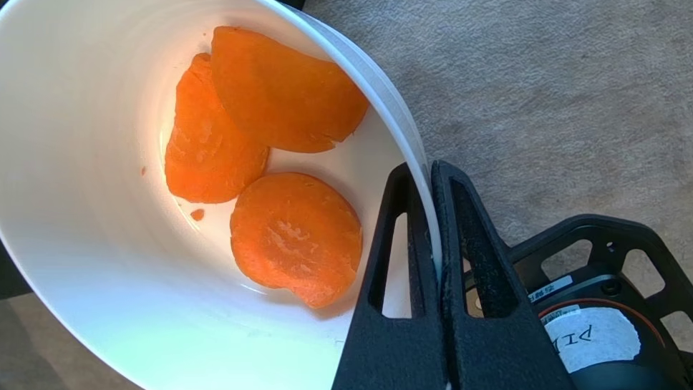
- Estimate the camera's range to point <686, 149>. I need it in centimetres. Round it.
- 70 centimetres from the camera.
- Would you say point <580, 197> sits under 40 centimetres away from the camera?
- nope
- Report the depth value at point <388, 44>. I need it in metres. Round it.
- About 0.73 metres.
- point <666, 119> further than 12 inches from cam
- yep
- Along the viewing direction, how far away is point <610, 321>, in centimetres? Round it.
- Maybe 25 centimetres.
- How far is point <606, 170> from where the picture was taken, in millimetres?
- Around 742 millimetres.
